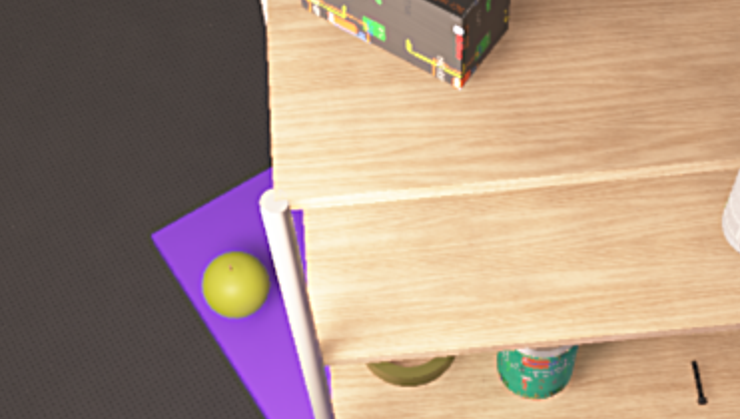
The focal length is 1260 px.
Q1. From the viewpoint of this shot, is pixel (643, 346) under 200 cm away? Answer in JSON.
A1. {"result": true}

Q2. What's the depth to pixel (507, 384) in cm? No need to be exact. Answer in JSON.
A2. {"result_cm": 120}

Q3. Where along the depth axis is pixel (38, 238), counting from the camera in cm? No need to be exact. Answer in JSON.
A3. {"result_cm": 214}

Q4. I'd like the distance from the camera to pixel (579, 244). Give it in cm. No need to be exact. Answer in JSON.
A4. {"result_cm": 101}

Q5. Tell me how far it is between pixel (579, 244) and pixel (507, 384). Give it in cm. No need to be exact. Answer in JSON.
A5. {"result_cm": 24}

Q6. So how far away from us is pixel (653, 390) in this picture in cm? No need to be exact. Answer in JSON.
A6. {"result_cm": 120}

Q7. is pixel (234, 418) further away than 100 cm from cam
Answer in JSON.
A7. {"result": true}

